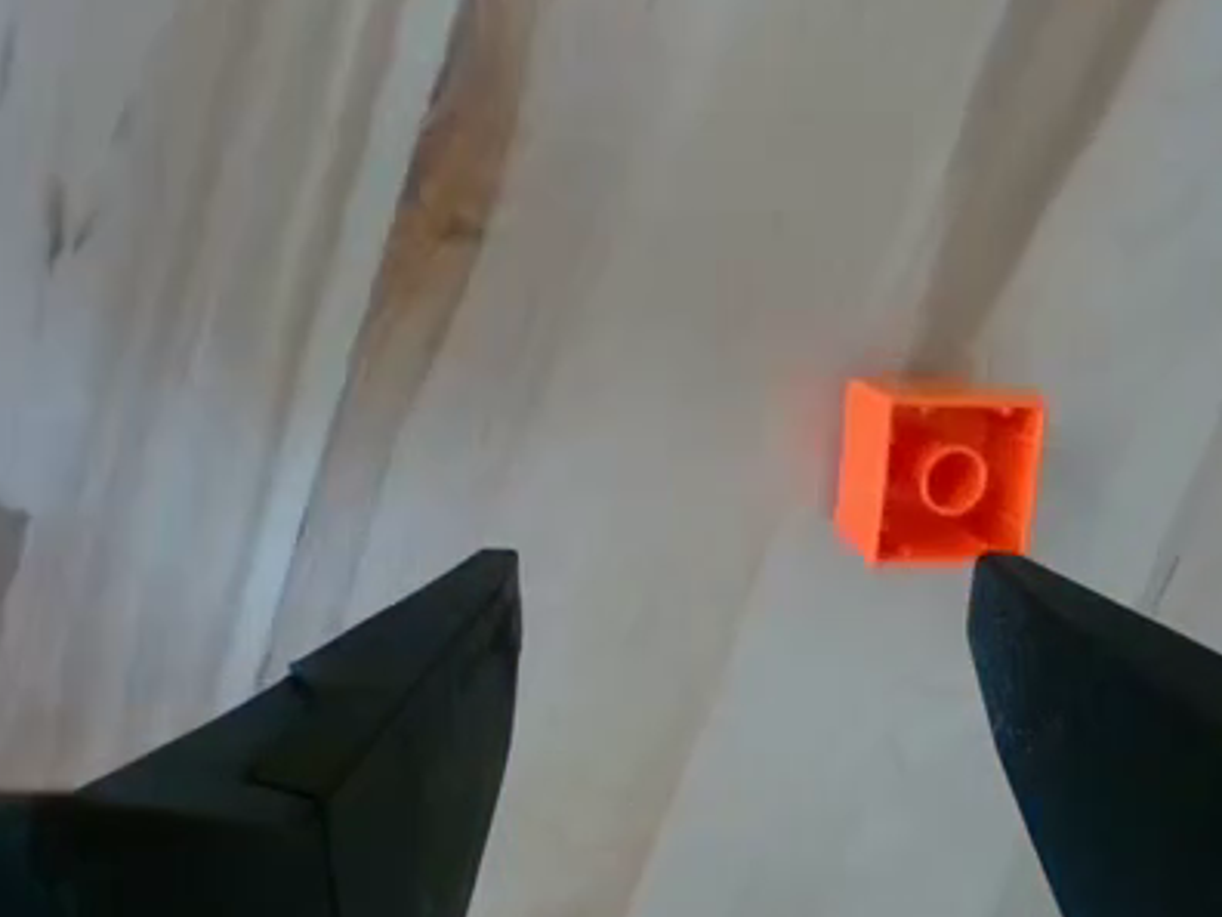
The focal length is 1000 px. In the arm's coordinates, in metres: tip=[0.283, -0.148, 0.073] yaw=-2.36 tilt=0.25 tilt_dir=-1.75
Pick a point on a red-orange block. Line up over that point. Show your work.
Red-orange block: pixel (945, 439)
Where the gripper would land: (636, 438)
Gap right in the image: about 0.055 m
Gap up in the image: about 0.000 m
Image right, in the arm's axes = (cos(yaw), sin(yaw)) = (cos(-2.36), sin(-2.36)) = (-0.710, -0.704)
Image up, in the arm's axes = (-sin(yaw), cos(yaw)) = (0.704, -0.710)
Move = gap right * image right + gap up * image up = 0.055 * (-0.710, -0.704) + 0.000 * (0.704, -0.710) = (-0.039, -0.039) m
Target = tip + move = (0.283, -0.148) + (-0.039, -0.039) = (0.244, -0.187) m
Distance to move = sqrt((-0.039)^2 + (-0.039)^2) = 0.055 m
Lined up already (within 0.02 m)? 0.055 >= 0.02, so no
